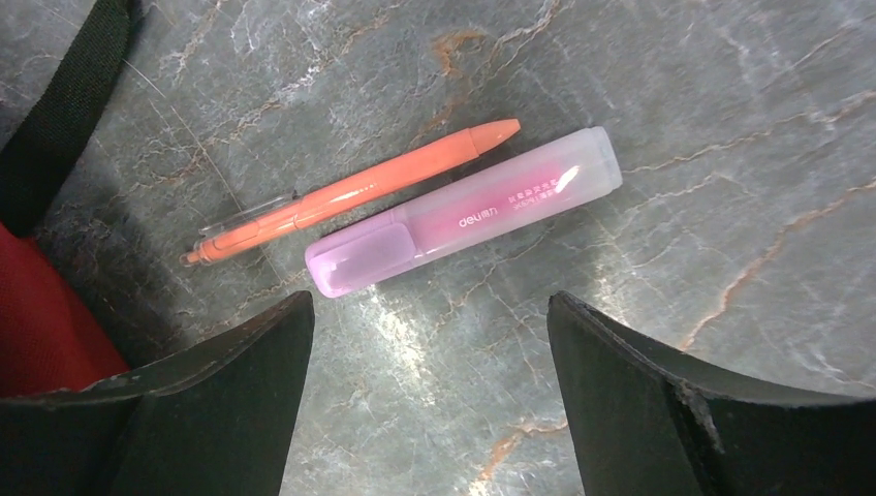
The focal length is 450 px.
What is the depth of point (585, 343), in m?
0.113
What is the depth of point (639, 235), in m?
0.161
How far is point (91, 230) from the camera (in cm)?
19.8
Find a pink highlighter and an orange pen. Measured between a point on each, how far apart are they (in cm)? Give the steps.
Pink highlighter: pixel (465, 212), depth ≈ 15.5 cm
Orange pen: pixel (351, 194), depth ≈ 17.0 cm
Gap across the image ≈ 4.3 cm
Depth gap = 17.0 - 15.5 = 1.5 cm
Straight-line distance = sqrt(gap across the image^2 + depth gap^2) = sqrt(4.3^2 + 1.5^2) = 4.6 cm
